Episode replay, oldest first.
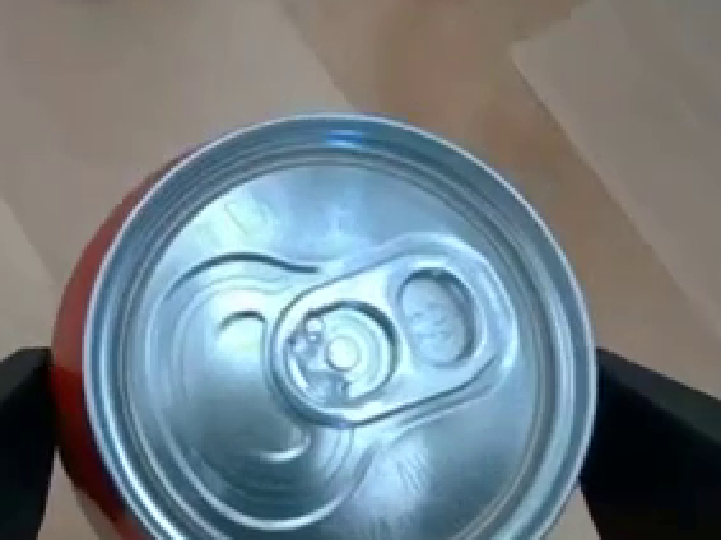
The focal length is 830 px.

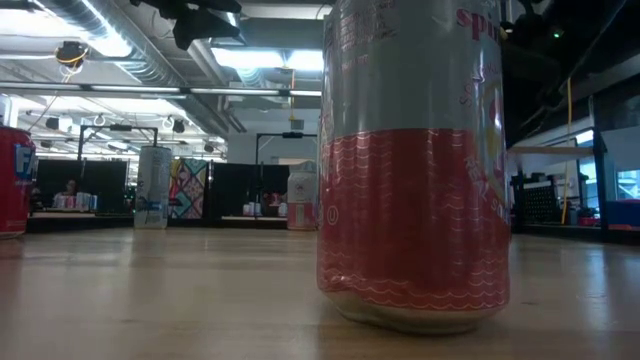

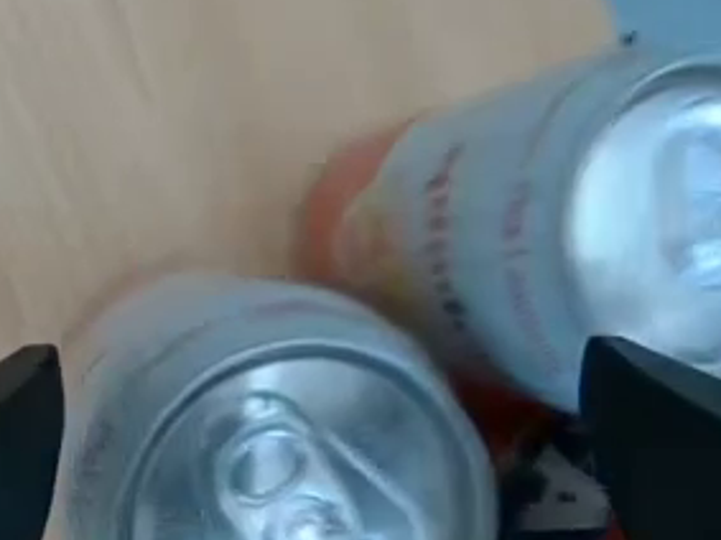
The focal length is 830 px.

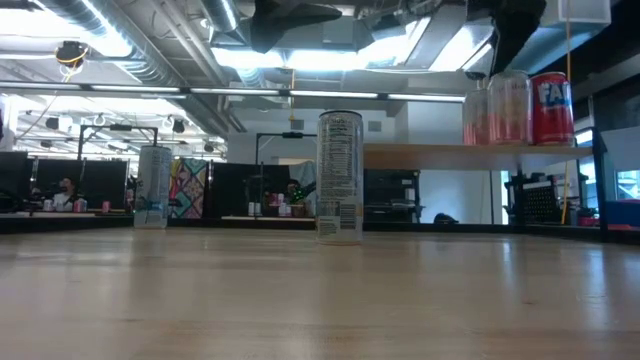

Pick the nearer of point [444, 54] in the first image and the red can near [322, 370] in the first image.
the red can near [322, 370] in the first image

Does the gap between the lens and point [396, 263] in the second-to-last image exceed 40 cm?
no

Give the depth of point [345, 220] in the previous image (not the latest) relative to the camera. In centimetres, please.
about 20.4 cm

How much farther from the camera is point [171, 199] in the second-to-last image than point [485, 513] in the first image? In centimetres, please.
13.7 cm

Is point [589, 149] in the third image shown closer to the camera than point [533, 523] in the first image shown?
no

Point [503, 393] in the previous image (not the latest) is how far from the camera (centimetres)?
about 16.6 cm

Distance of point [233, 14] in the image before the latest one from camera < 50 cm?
yes

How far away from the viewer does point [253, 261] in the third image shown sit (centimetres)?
about 23.2 cm

